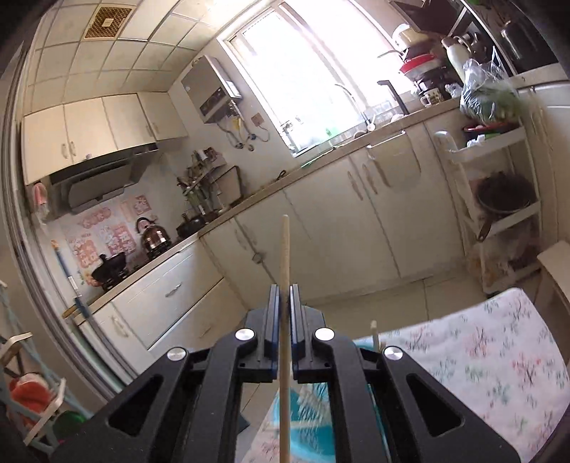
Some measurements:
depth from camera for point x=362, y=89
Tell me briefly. From the lens, point x=362, y=89 is about 1167 mm away.
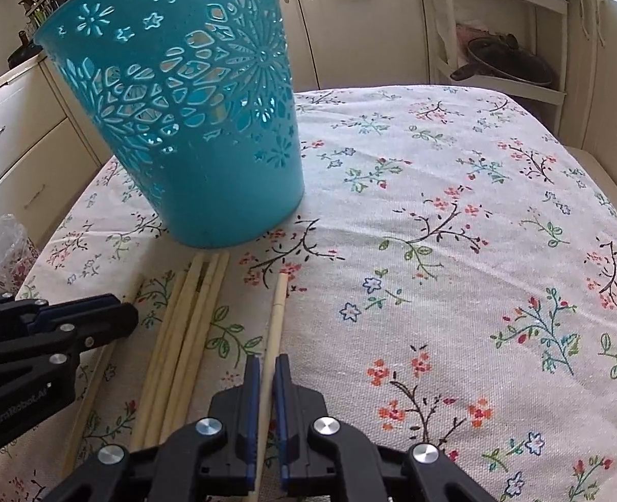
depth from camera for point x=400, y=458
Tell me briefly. From the lens, point x=400, y=458 is about 68 mm away.
